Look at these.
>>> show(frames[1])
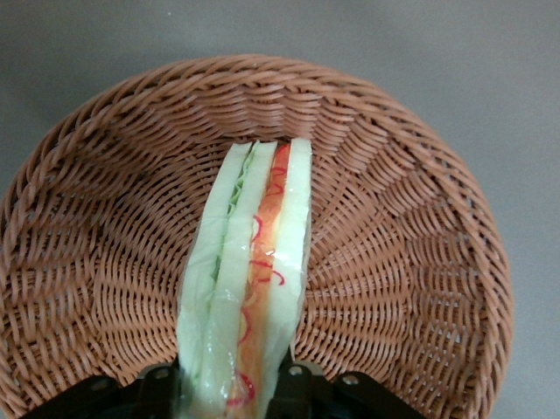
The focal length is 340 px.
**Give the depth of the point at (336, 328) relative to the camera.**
Approx. 22.6 cm.

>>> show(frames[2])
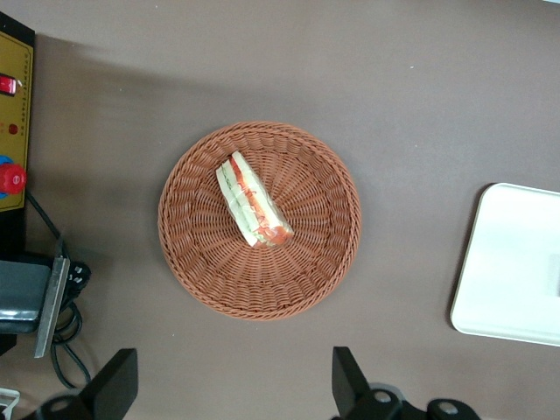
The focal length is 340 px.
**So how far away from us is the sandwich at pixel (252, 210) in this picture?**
Approx. 45.7 cm.

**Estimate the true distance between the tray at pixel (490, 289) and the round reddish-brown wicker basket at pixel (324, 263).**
Approx. 30.3 cm.

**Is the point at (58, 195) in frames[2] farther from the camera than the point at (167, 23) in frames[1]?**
Yep.

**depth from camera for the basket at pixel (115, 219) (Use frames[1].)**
Approx. 21.3 cm.

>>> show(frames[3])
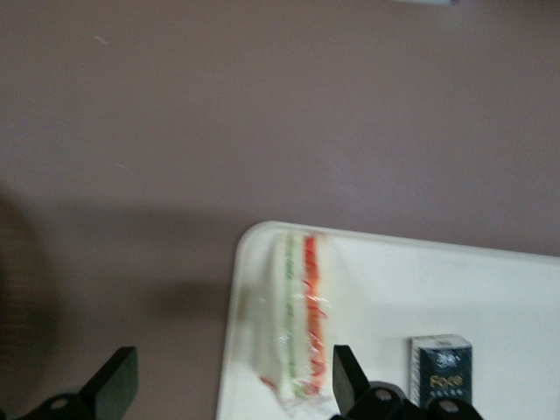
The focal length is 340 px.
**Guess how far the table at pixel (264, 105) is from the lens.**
Approx. 33.7 cm.

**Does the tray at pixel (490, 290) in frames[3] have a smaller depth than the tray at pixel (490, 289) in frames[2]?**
Yep.

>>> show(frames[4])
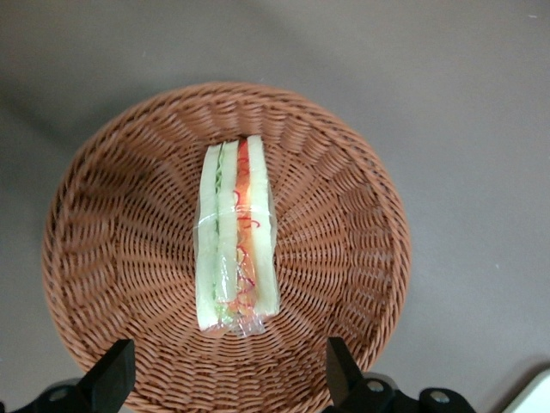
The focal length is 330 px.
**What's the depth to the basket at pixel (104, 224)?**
Approx. 27.8 cm.

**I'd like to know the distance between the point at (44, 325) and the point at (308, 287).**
Approx. 25.1 cm.

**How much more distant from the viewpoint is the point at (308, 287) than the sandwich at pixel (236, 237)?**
Approx. 8.1 cm.

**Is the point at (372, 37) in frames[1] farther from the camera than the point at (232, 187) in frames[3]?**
Nope.

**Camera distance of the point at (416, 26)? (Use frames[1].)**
Approx. 22.2 cm.

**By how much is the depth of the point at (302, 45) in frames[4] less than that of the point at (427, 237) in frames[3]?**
4.9 cm.

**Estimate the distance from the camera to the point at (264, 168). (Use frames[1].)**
Approx. 16.7 cm.

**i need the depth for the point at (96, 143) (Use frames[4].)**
Approx. 24.2 cm.

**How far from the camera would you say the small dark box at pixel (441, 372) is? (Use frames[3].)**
Approx. 33.0 cm.

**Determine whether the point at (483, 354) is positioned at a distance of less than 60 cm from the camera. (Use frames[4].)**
Yep.

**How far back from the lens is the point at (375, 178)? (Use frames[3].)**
Approx. 34.5 cm.

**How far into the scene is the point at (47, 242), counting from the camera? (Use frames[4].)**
Approx. 24.5 cm.

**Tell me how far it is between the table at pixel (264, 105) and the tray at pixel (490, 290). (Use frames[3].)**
Approx. 30.2 cm.

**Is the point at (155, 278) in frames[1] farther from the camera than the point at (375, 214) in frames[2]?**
Nope.

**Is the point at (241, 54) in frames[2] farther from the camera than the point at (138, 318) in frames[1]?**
Yep.

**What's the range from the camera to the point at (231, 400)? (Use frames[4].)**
Approx. 29.6 cm.

